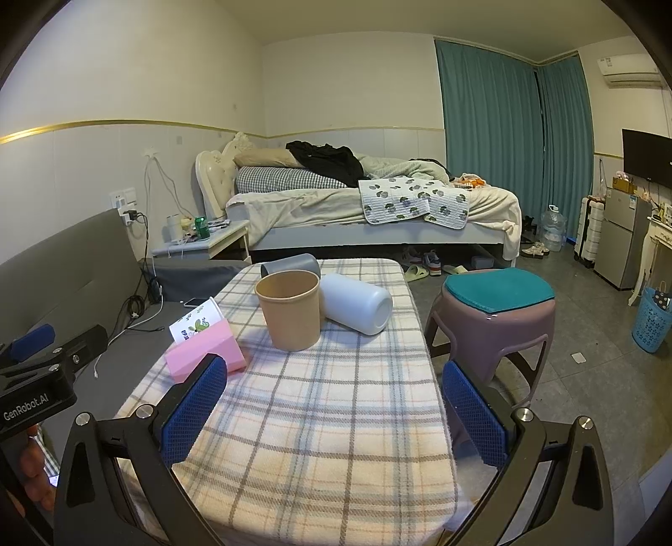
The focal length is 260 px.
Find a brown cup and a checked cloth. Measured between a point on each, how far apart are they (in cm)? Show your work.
Brown cup: pixel (299, 326), depth ≈ 32.9 cm
Checked cloth: pixel (327, 442), depth ≈ 21.4 cm
Difference in the image plane ≈ 10.3 cm
Depth difference = 32.9 - 21.4 = 11.5 cm
Straight-line distance = √(difference in the image plane² + depth difference²) = √(10.3² + 11.5²) = 15.4 cm
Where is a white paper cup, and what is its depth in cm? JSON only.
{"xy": [206, 315], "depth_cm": 33.1}
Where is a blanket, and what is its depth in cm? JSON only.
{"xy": [402, 198], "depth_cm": 143.9}
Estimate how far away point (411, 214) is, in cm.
145.4
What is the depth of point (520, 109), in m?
2.14
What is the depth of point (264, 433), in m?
0.22
